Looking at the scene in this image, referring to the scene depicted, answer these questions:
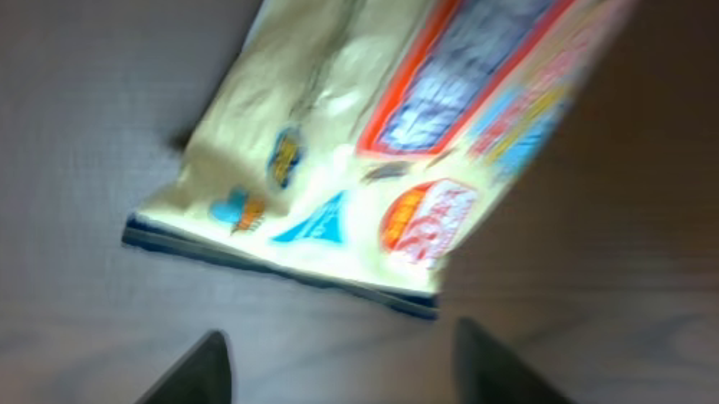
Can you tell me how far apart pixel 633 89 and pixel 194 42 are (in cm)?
17.8

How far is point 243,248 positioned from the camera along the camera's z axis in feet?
0.509

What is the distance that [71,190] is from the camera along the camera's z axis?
0.179 meters

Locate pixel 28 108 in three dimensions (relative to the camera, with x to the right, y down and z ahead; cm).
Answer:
(-12.1, -3.4, 16.1)

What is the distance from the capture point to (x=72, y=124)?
16.7 cm

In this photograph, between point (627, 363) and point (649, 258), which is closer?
point (649, 258)

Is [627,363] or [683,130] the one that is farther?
[627,363]

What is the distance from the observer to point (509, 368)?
7.3 cm

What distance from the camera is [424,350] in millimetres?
255

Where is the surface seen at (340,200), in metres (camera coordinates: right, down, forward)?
(-0.006, -0.001, 0.149)

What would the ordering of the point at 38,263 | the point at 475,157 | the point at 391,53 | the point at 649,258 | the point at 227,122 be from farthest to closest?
the point at 649,258, the point at 38,263, the point at 475,157, the point at 227,122, the point at 391,53

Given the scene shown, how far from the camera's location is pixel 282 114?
0.448 ft

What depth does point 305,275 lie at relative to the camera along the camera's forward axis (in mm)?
172

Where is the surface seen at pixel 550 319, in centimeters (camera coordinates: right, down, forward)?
(10.3, 6.4, 26.0)

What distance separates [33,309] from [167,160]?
0.327 ft

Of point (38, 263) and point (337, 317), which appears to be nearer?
point (38, 263)

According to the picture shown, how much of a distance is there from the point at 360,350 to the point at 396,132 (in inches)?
5.80

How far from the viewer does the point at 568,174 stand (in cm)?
21.7

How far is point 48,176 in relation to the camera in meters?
0.175

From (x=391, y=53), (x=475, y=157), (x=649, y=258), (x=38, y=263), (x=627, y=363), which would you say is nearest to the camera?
(x=391, y=53)

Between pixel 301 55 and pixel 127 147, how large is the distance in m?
0.088

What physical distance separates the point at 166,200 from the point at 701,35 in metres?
0.217

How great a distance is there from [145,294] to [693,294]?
288mm
